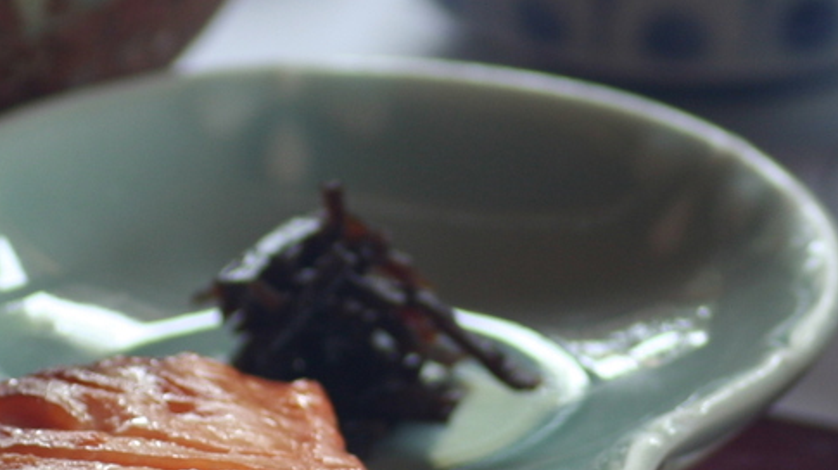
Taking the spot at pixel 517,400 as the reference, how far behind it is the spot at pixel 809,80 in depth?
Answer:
Approximately 3.5 in
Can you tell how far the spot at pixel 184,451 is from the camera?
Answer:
Approximately 13.8 in
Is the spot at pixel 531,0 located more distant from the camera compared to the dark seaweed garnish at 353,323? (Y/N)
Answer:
Y
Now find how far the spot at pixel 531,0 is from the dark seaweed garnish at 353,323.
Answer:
Approximately 4.0 in
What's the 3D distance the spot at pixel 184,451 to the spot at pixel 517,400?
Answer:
Approximately 2.0 in
